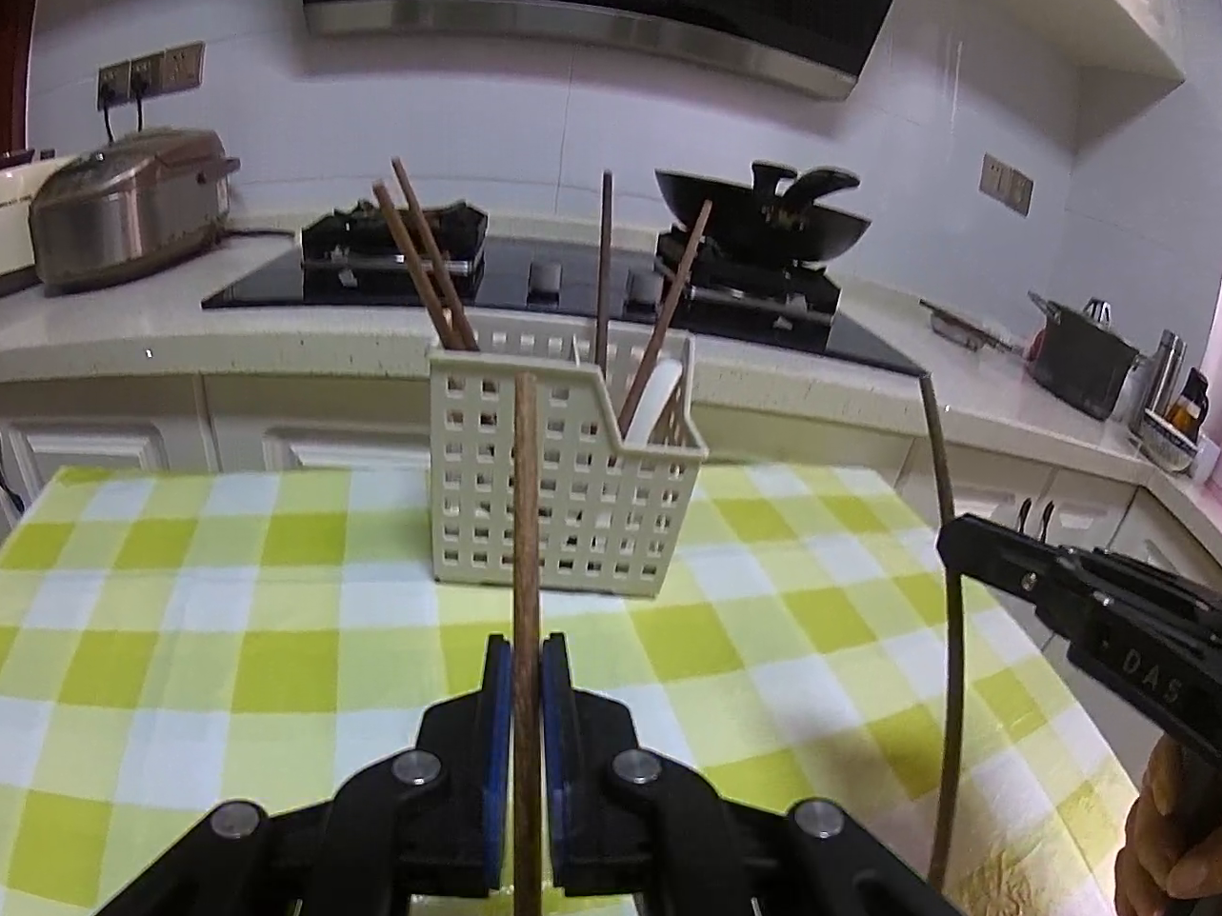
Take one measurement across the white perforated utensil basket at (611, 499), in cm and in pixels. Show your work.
Physical span ≈ 14.3 cm
Edges: (431, 444), (701, 464)
Span in the image = √((701 - 431)² + (464 - 444)²) = 271 px
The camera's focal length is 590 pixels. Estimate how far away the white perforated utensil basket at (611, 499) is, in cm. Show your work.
Distance = focal length × physical span / span in the image = 590 × 14.3 / 271 = 31.1 cm
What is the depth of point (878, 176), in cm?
85.5
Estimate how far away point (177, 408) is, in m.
0.511
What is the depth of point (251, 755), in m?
0.240
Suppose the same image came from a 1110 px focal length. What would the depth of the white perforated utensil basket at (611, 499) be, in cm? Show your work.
Distance = focal length × physical span / span in the image = 1110 × 14.3 / 271 = 58.6 cm
